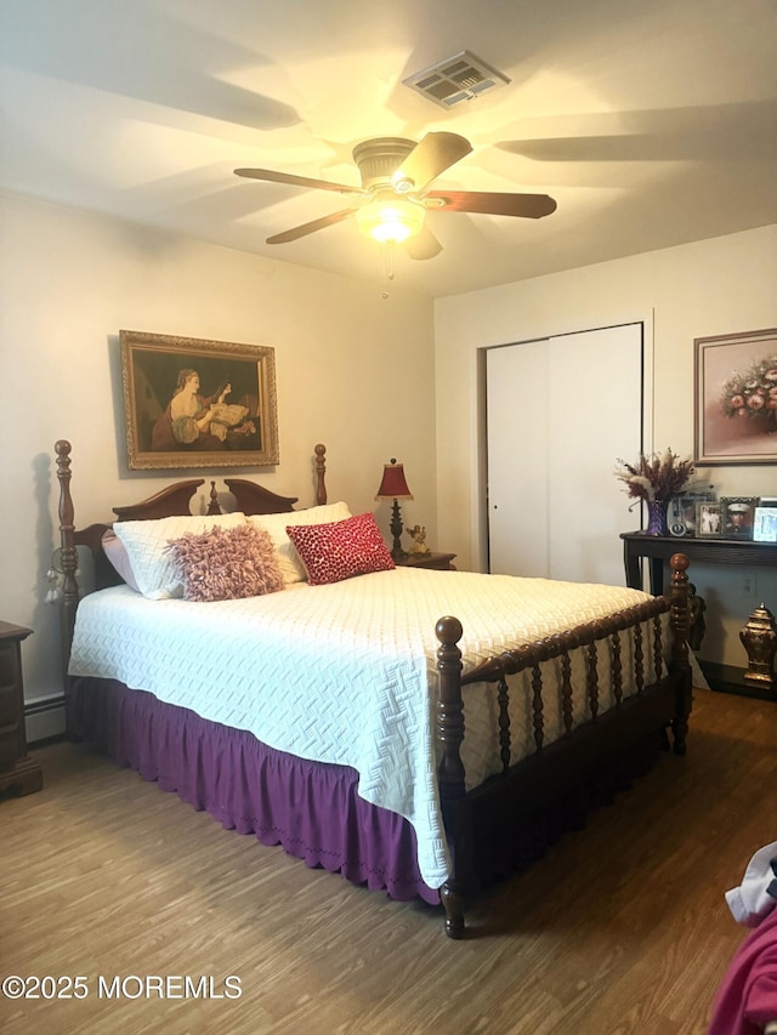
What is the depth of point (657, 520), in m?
4.051
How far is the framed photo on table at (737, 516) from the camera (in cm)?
385.4
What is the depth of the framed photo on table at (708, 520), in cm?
393.0
